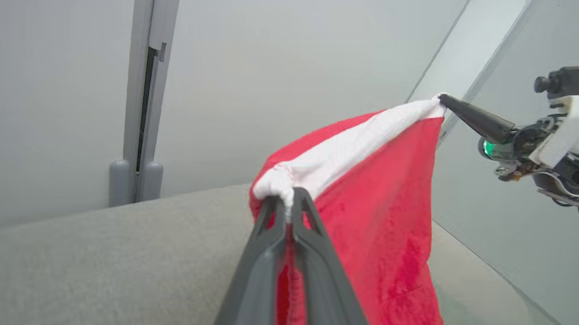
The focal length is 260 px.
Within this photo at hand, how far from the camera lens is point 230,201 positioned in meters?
0.428

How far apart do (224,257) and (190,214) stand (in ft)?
0.305

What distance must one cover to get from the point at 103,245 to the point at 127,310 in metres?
0.089

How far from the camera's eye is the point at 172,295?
250 millimetres

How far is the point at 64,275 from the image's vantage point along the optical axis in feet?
0.768

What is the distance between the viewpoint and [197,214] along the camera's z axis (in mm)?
375

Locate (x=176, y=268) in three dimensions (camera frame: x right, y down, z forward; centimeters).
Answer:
(-12.2, 11.5, 28.0)

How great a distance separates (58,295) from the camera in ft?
0.709

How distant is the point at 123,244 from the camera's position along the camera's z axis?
0.944ft

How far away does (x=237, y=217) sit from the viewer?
0.395 metres

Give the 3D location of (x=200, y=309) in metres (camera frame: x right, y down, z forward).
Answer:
(-0.086, 0.143, 0.247)

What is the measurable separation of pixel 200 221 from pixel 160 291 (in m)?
0.120

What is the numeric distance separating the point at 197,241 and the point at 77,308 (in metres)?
0.135

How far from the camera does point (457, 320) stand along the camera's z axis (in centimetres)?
37.1

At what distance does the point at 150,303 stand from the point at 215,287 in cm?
6.3

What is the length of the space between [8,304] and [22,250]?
6.4cm

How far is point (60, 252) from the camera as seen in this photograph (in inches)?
9.99

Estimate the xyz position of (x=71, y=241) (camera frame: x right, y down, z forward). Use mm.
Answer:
(-231, 83, 271)
